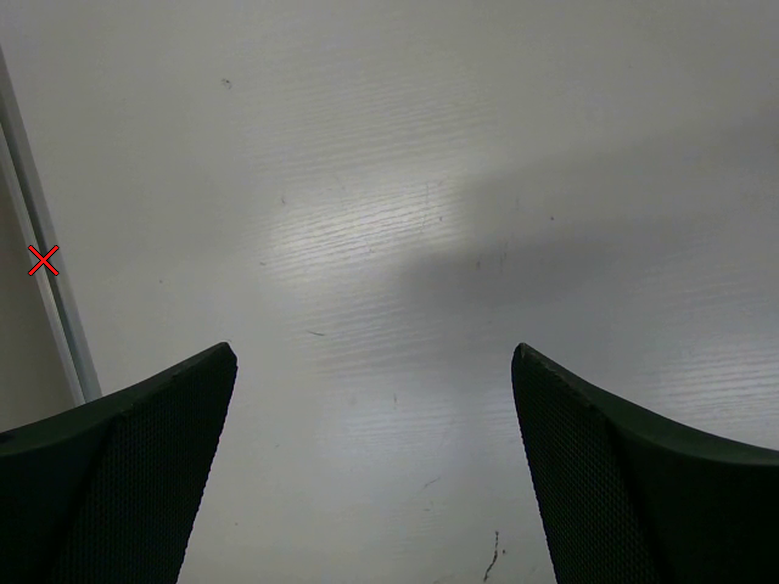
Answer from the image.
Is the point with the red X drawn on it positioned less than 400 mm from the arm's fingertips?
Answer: Yes.
